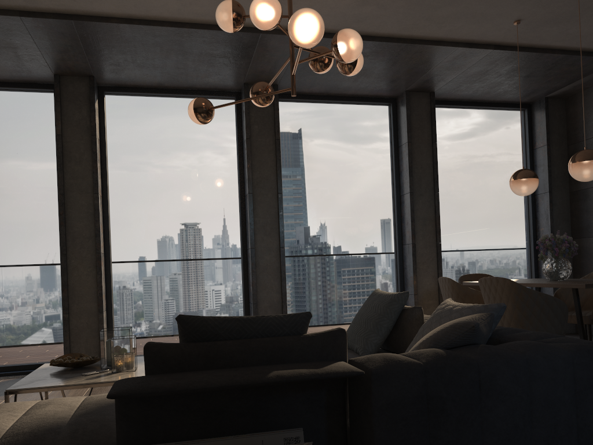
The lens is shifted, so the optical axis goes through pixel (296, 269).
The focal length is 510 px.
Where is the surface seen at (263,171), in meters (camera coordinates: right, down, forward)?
(-0.36, -1.08, 5.64)

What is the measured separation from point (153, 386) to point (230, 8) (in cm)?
250

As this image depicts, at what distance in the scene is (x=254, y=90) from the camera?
3.89m

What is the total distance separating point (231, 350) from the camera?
6.22 ft

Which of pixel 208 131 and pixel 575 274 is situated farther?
pixel 575 274

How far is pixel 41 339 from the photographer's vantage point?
17.5ft

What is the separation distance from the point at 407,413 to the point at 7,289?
485cm

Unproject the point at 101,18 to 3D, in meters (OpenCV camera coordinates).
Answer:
(-1.58, -2.03, 4.13)

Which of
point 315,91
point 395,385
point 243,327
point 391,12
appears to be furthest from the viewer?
point 315,91

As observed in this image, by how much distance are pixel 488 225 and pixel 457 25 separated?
9.15ft

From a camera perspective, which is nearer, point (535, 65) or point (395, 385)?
point (395, 385)

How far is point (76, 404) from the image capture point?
2291 millimetres

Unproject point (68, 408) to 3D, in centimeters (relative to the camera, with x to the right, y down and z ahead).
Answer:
(-98, 60, 221)

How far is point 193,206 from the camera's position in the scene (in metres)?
5.72

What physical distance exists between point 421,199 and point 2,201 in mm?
4597

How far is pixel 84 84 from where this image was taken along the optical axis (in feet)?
17.1

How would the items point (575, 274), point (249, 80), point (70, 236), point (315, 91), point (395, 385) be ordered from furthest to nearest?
point (575, 274)
point (315, 91)
point (249, 80)
point (70, 236)
point (395, 385)

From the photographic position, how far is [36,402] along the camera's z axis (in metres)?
2.40

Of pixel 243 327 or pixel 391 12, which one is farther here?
pixel 391 12

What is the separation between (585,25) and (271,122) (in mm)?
3138

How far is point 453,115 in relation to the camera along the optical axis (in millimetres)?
6491

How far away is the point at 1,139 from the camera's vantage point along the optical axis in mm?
5277

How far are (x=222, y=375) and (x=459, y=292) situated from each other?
2818 mm
